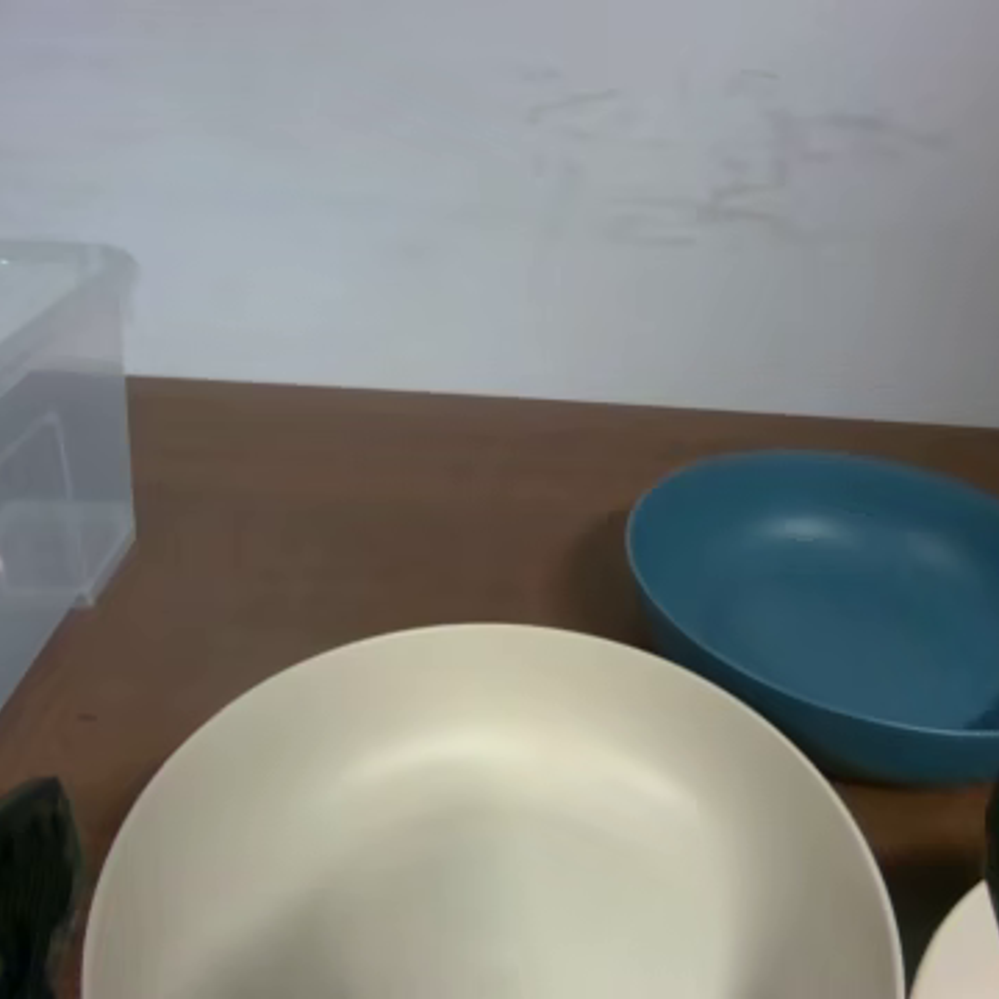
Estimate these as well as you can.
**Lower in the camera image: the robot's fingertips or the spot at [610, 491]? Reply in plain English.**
The robot's fingertips are lower in the camera image.

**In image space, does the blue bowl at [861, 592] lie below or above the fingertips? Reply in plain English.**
The blue bowl at [861, 592] appears above the fingertips in the photo.

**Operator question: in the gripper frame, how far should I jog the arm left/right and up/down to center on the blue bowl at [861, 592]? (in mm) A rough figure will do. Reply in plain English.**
Go 167 mm to the right and 152 mm down.

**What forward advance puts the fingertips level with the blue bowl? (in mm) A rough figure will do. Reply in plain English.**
About 306 mm along the axis.

